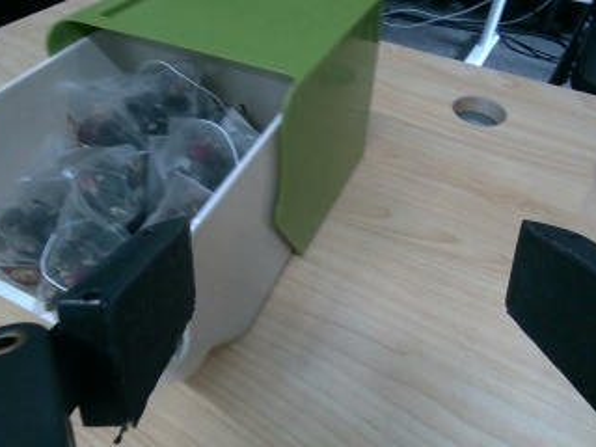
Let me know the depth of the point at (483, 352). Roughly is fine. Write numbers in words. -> twenty-two centimetres
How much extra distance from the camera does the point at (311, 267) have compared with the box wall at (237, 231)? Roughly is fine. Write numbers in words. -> nine centimetres
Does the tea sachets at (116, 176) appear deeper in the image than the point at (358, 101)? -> nope
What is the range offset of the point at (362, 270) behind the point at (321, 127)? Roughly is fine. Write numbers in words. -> five centimetres
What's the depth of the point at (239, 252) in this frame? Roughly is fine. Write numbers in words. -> eighteen centimetres
